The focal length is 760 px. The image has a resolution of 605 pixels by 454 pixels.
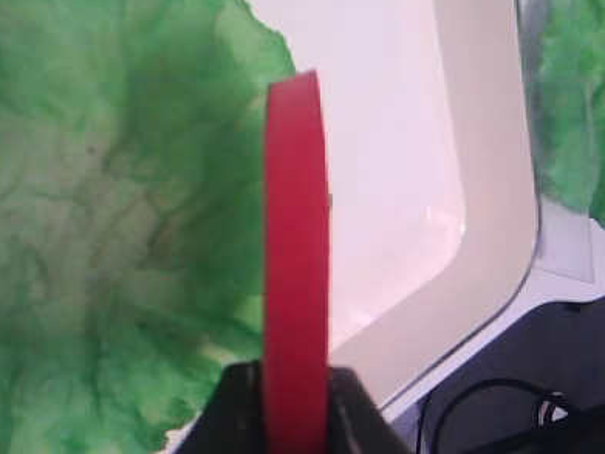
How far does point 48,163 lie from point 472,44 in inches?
6.16

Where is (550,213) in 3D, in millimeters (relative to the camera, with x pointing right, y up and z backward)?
(97, 5, -300)

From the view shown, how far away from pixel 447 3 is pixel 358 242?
0.084m

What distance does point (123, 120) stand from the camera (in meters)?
0.160

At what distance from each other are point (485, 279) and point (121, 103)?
0.169 metres

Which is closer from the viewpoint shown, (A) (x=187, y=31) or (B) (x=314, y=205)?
(B) (x=314, y=205)

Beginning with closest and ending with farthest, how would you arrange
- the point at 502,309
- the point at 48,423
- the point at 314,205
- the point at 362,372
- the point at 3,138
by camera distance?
the point at 314,205
the point at 3,138
the point at 48,423
the point at 362,372
the point at 502,309

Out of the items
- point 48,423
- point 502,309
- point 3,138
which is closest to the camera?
point 3,138

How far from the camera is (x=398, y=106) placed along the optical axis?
257 millimetres

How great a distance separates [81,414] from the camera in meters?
0.173

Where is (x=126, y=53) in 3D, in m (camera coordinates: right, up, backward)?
(-0.036, 0.036, -0.156)

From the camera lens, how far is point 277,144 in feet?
0.334

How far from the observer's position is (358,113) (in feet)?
0.808

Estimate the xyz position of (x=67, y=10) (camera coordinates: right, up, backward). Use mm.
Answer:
(-45, 42, -146)

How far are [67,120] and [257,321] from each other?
0.238ft

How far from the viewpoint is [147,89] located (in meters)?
0.161

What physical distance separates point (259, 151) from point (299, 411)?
0.318 ft

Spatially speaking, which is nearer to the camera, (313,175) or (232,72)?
(313,175)

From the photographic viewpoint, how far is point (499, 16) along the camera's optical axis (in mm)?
245

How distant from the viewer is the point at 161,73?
16.2 centimetres

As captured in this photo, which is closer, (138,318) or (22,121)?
(22,121)

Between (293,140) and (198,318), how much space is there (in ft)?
0.306

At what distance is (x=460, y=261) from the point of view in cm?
29.0
